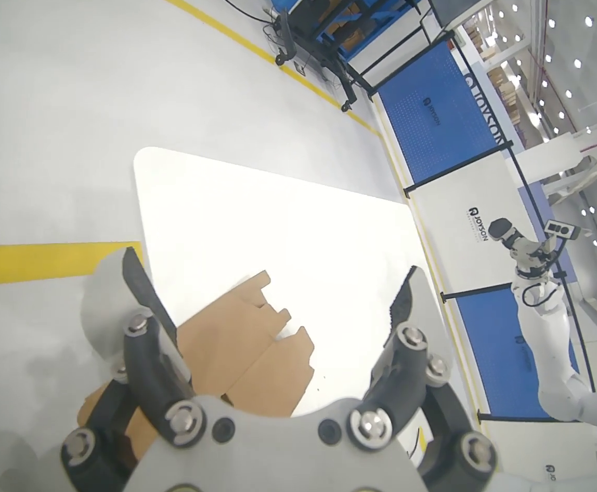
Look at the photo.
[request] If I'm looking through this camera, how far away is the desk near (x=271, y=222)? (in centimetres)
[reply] roughly 38.4 cm
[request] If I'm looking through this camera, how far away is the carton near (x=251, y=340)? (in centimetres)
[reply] roughly 27.6 cm
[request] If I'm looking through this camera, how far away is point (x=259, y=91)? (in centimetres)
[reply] roughly 163.8 cm
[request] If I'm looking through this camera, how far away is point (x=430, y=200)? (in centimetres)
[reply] roughly 327.4 cm
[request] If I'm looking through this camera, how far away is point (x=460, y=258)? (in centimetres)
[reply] roughly 307.0 cm
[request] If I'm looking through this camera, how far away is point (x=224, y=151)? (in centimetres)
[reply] roughly 123.1 cm
